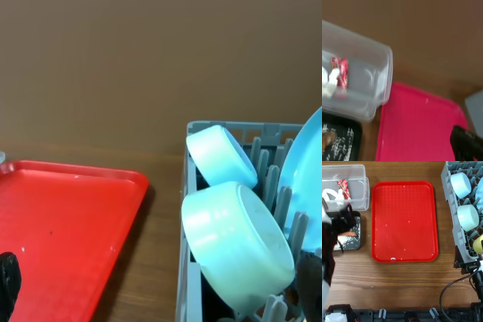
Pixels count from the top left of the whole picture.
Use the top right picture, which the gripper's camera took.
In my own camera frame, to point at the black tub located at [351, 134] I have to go down.
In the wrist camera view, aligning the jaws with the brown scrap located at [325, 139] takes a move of 11.1 cm left and 16.0 cm down.
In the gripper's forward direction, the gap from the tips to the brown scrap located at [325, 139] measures 13.6 cm.
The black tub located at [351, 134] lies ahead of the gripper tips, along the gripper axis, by 17.3 cm.
